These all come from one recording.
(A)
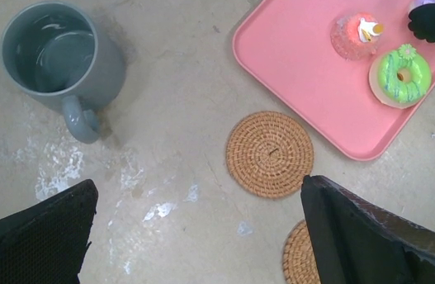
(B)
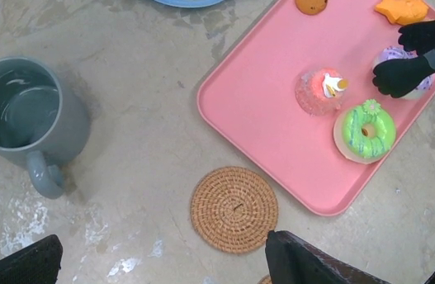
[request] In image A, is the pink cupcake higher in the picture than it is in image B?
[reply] yes
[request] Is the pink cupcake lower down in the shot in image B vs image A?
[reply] yes
